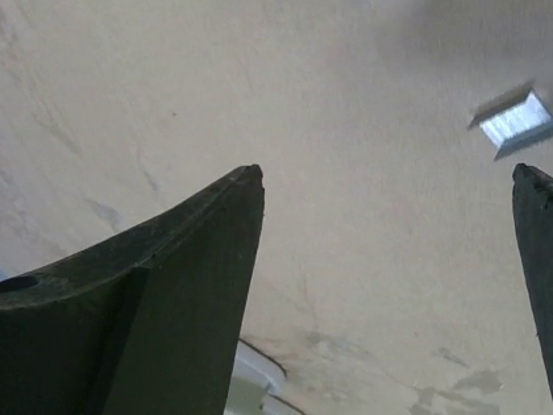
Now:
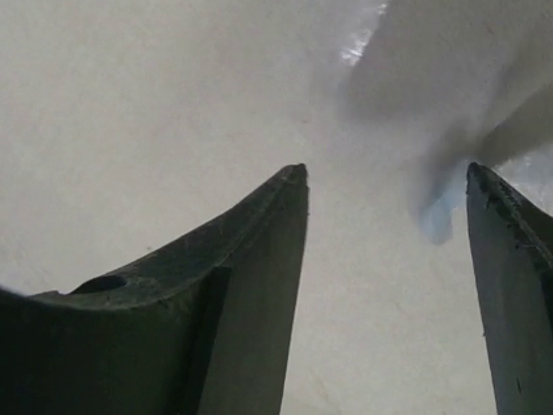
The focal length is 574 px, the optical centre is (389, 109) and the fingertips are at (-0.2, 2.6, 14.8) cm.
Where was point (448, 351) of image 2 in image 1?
[443, 281]
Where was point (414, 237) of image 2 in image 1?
[451, 172]
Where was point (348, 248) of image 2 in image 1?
[380, 166]
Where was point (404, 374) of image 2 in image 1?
[392, 291]
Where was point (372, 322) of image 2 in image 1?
[378, 237]
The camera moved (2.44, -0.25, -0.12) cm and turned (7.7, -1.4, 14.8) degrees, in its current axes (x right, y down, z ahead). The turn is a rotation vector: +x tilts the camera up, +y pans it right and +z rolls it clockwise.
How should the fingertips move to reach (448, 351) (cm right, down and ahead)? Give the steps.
Same point in image 1: (443, 281)
Lens distortion: small
Without the rotation = (443, 281) rotated by (-7.7, 1.4, -14.8) degrees = (515, 346)
Disparity in x = 515 - 448 = 67 px
Pixels from centre = 515 - 389 = 126 px
Depth = (focal length * move right - pixels from centre * move ahead) / disparity = (574 * 2.44 - 126 * (-0.12)) / 67 = (1400.56 - (-15.12)) / 67 = 1415.68 / 67 = 21.1 cm
Right of the camera = (x - centre x) * depth / focal length = (448 - 389) * 21.1 / 574 = 2.2 cm
Down from the camera = (y - centre y) * depth / focal length = (351 - 109) * 21.1 / 574 = 8.9 cm
From the fingertips = (right, down, depth) - fingertips = (2.2, 8.9, 21.1) - (-0.2, 2.6, 14.8) = (2.4, 6.3, 6.3) cm
Between the fingers? no
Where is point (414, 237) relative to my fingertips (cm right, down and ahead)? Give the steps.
Same point in image 1: (451, 172)
Lens distortion: small
Without the rotation = (451, 172) rotated by (-7.7, 1.4, -14.8) degrees = (491, 231)
Disparity in x = 491 - 414 = 77 px
Pixels from centre = 491 - 389 = 102 px
Depth = (focal length * move right - pixels from centre * move ahead) / disparity = (574 * 2.44 - 102 * (-0.12)) / 77 = (1400.56 - (-12.24)) / 77 = 1412.8 / 77 = 18.3 cm
Right of the camera = (x - centre x) * depth / focal length = (414 - 389) * 18.3 / 574 = 0.8 cm
Down from the camera = (y - centre y) * depth / focal length = (237 - 109) * 18.3 / 574 = 4.1 cm
From the fingertips = (right, down, depth) - fingertips = (0.8, 4.1, 18.3) - (-0.2, 2.6, 14.8) = (1.0, 1.5, 3.5) cm
Between the fingers? no
